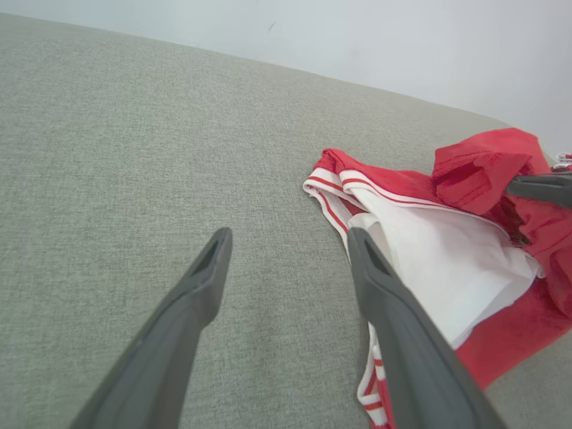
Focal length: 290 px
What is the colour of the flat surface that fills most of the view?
Grey.
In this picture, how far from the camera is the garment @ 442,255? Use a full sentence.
The range from the camera to the garment @ 442,255 is 184 mm.
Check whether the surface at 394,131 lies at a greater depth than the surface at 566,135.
no
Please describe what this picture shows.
The picture shows a crumpled red and white piece of fabric with striped edging lying on a grey surface, with two dark gripper fingers in the foreground and another dark tool touching the fabric at the right.
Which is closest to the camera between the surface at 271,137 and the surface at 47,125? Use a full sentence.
Out of the surface at 271,137 and the surface at 47,125, closest to the camera is the surface at 47,125.
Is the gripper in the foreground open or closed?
It is open.
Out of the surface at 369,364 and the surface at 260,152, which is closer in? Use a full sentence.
Out of the surface at 369,364 and the surface at 260,152, closest to the camera is the surface at 369,364.
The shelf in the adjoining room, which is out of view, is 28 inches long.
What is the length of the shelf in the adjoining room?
The shelf in the adjoining room is 28 inches long.
